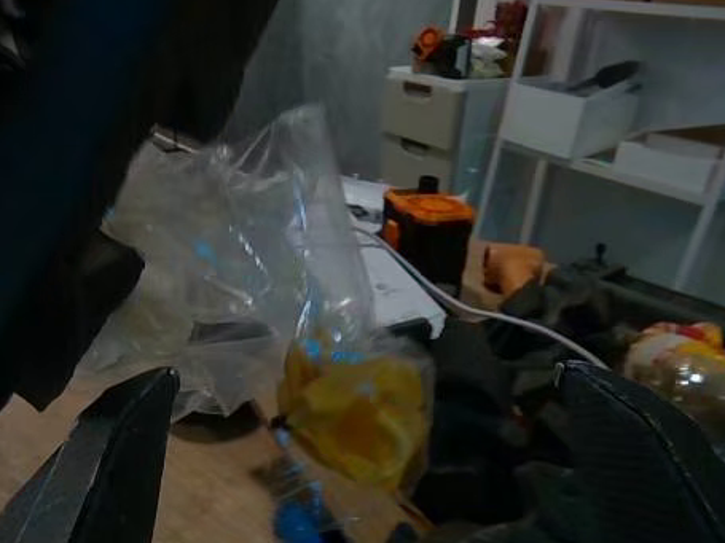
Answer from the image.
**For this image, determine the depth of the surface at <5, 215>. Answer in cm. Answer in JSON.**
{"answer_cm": 8.4}

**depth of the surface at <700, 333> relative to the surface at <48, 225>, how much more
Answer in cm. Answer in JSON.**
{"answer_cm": 31.1}

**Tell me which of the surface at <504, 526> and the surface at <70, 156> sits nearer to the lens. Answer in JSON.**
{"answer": "surface at <70, 156>"}

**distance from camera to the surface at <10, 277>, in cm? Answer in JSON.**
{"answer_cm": 8.4}

